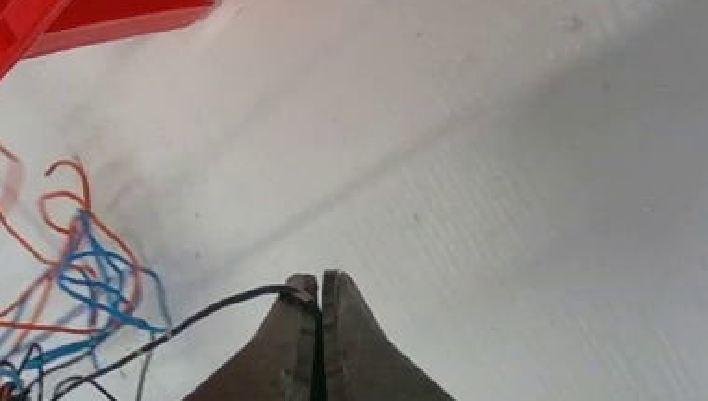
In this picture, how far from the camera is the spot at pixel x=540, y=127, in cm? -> ~22.2 cm
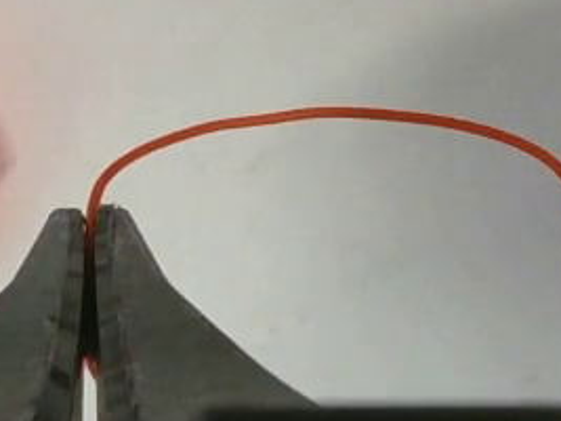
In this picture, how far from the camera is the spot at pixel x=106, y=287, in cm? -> ~10.6 cm
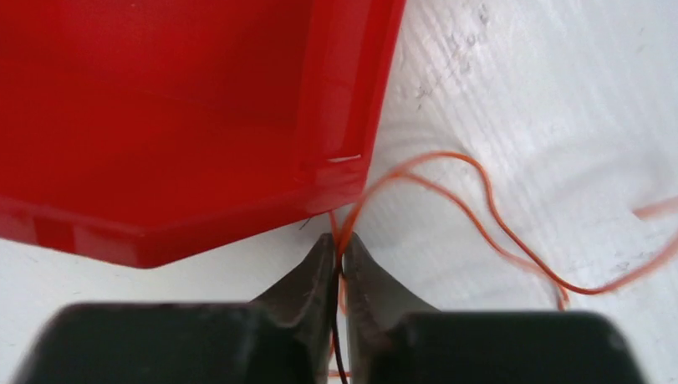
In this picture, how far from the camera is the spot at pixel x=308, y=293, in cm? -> ~8.6 cm
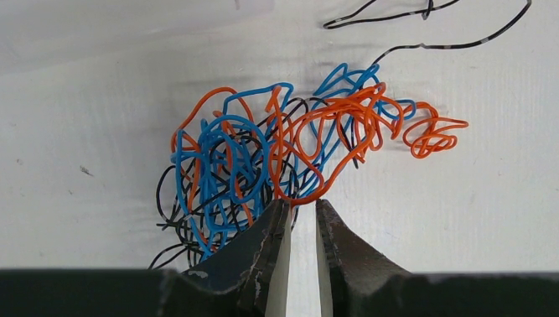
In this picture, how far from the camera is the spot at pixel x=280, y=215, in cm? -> ~12.2 cm
